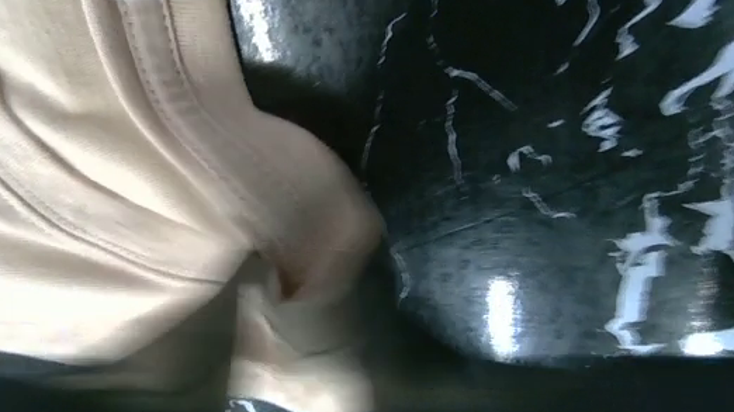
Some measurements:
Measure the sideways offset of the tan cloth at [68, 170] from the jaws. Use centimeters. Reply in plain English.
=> For the fingers to line up with the tan cloth at [68, 170], the hand should shift 6.1 centimeters to the left.
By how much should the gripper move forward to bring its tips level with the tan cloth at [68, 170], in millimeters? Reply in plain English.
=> Measured along the approach axis, the fingertips are short of the tan cloth at [68, 170] by 17 millimeters.
